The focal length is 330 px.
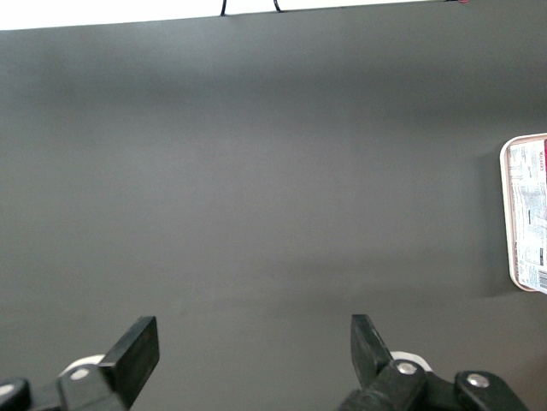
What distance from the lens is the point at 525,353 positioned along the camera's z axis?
23.44 inches

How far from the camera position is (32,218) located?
58.2 centimetres

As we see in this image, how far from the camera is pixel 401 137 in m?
0.569

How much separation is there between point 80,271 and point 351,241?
48.4cm

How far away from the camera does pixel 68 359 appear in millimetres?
601

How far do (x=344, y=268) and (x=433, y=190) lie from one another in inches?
8.07

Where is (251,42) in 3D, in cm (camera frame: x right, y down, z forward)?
(-4.1, -28.5, 56.3)

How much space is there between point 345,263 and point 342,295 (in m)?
0.059

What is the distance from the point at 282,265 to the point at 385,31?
0.439 meters

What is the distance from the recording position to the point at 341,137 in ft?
1.867

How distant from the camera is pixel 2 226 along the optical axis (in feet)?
1.740

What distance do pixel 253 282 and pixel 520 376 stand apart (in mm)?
516

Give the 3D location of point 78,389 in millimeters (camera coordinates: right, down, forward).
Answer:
(-54, 49, 89)

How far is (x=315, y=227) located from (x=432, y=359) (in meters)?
0.324

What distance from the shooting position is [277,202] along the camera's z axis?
578mm

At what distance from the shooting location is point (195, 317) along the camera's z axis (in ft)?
1.949

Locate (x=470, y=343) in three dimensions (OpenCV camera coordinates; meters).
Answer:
(0.351, 0.241, 0.594)

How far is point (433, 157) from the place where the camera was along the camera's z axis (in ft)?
1.871
